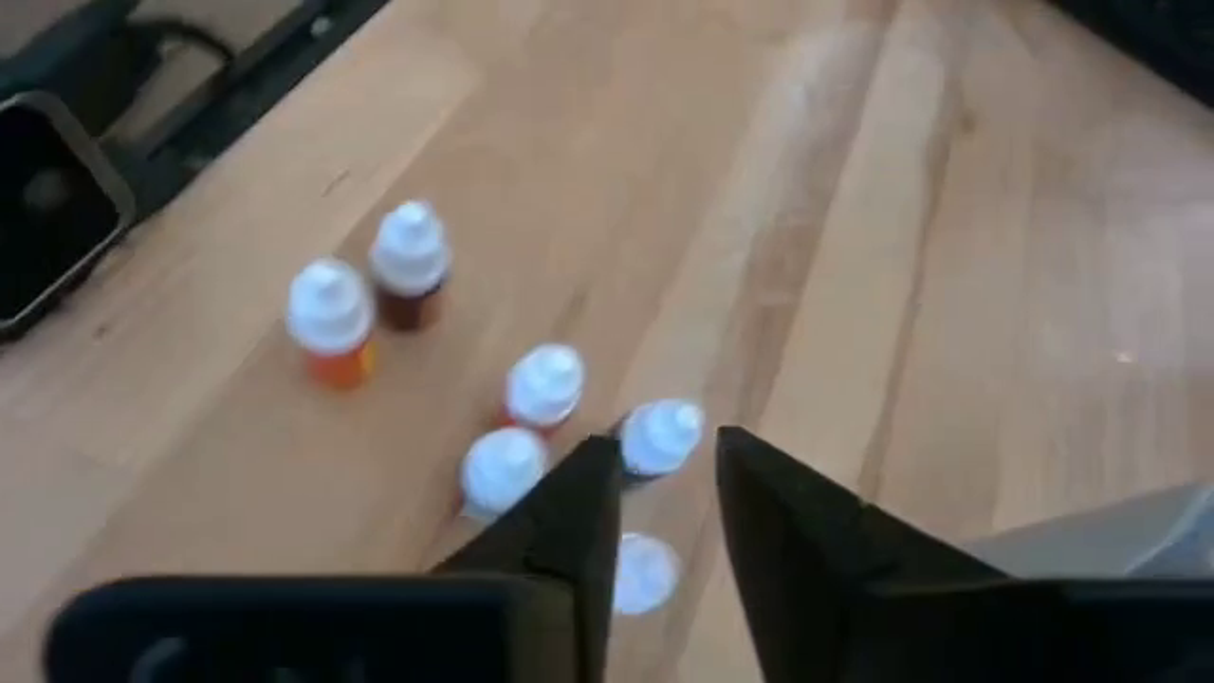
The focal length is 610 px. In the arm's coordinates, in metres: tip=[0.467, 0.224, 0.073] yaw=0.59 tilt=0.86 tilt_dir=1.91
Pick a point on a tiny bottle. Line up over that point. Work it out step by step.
Tiny bottle: at (507, 454)
Spot straight below the gripper: (576, 523)
Gap right in the picture ≈ -0.026 m
Gap up in the picture ≈ 0.005 m
Picture right, in the arm's axes = (cos(yaw), sin(yaw)) = (cos(0.59), sin(0.59)) = (0.831, 0.556)
Picture up, in the arm's axes = (-sin(yaw), cos(yaw)) = (-0.556, 0.831)
Move = gap right × picture right + gap up × picture up = -0.026 × (0.831, 0.556) + 0.005 × (-0.556, 0.831) = (-0.024, -0.010) m
Goal = tip + move = (0.467, 0.224) + (-0.024, -0.010) = (0.443, 0.214) m
Length of the move = √((-0.024)² + (-0.010)²) = 0.026 m
Lined up already (within 0.02 m)? 0.026 ≥ 0.02, so no
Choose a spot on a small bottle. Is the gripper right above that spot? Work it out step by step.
Small bottle: at (331, 310)
Spot straight below the gripper: (576, 523)
Gap right in the picture ≈ -0.066 m
Gap up in the picture ≈ 0.033 m
Picture right, in the arm's axes = (cos(yaw), sin(yaw)) = (cos(0.59), sin(0.59)) = (0.831, 0.556)
Picture up, in the arm's axes = (-sin(yaw), cos(yaw)) = (-0.556, 0.831)
Move = gap right × picture right + gap up × picture up = -0.066 × (0.831, 0.556) + 0.033 × (-0.556, 0.831) = (-0.073, -0.009) m
Goal = tip + move = (0.467, 0.224) + (-0.073, -0.009) = (0.394, 0.215) m
Length of the move = √((-0.073)² + (-0.009)²) = 0.074 m
Lined up (within 0.02 m)? 0.074 ≥ 0.02, so no
